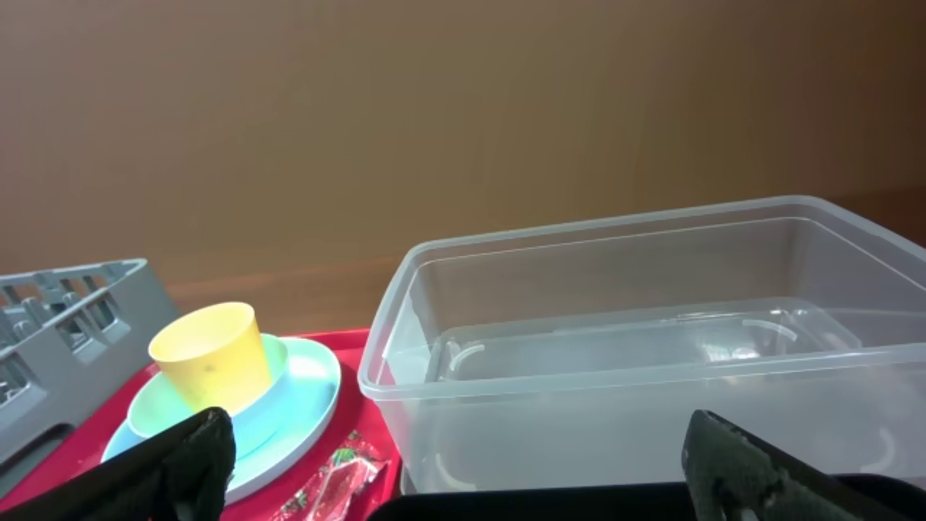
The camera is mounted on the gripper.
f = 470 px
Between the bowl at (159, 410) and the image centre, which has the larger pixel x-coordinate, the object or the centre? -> the centre
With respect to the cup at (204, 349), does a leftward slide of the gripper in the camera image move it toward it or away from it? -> toward it
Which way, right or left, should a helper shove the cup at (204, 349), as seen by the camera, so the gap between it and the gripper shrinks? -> right
